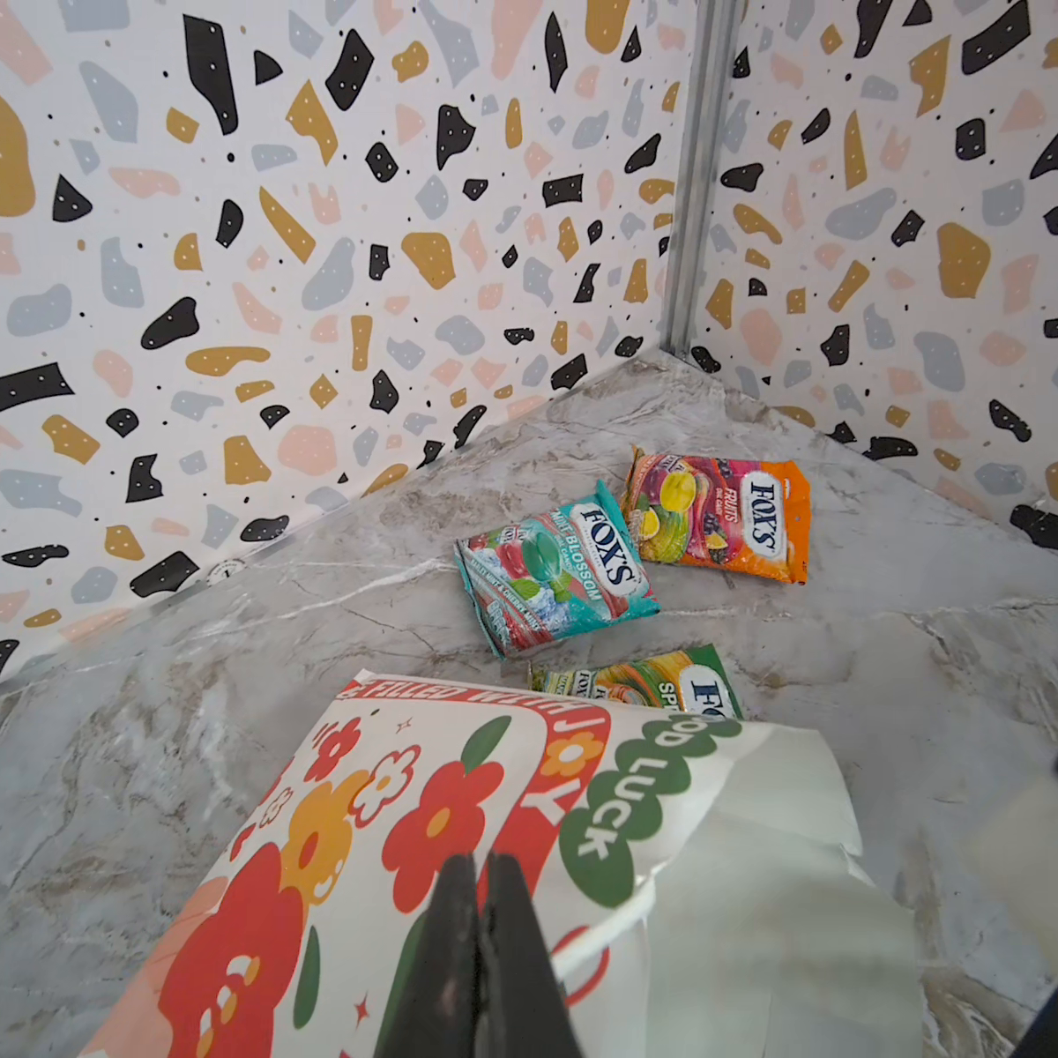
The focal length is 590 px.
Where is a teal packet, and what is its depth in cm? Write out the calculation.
Pixel: (555, 578)
Edges: (476, 608), (633, 545)
Span in pixels = √((633 − 476)² + (608 − 545)²) = 169 px
Actual span ≈ 14.2 cm
Distance = focal length × actual span / span in pixels = 590 × 14.2 / 169 = 49.6 cm
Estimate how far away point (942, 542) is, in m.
0.51
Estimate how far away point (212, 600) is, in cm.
54.7
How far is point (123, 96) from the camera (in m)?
0.38
